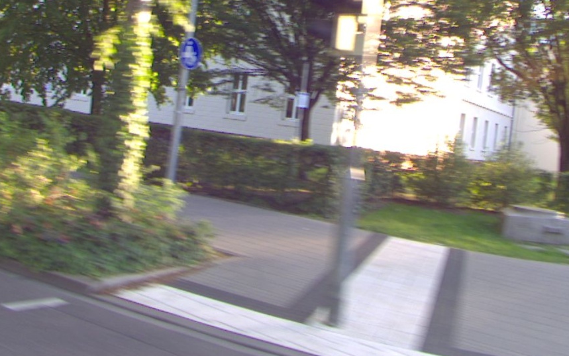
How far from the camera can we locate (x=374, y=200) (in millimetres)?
14815

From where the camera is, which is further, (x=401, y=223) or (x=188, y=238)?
(x=401, y=223)

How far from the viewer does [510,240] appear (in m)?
12.2

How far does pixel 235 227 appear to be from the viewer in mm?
9694

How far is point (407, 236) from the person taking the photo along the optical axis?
36.1 ft

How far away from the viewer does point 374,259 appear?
8807 millimetres

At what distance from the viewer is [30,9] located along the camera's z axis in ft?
54.7

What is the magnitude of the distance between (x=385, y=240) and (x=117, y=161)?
16.8 feet

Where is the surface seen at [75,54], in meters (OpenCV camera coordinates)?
(-6.47, -3.67, 19.76)

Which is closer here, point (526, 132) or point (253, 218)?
point (253, 218)

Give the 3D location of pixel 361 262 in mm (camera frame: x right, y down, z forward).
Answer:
(970, 1031, 8435)

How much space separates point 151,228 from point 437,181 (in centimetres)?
955

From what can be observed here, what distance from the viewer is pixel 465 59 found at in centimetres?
1438

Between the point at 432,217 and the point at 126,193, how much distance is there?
8.22 m

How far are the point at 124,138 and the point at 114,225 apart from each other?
2.80 ft

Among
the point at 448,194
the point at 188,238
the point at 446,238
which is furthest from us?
the point at 448,194

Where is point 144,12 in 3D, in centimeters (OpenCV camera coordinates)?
(-146, -166, 669)

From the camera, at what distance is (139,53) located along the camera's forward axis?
265 inches

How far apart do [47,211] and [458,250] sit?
629 cm

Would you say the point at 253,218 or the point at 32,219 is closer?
the point at 32,219

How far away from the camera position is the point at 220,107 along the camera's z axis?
3023 centimetres

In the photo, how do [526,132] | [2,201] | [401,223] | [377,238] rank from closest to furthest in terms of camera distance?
1. [2,201]
2. [377,238]
3. [401,223]
4. [526,132]

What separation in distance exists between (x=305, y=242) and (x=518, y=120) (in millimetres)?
50632
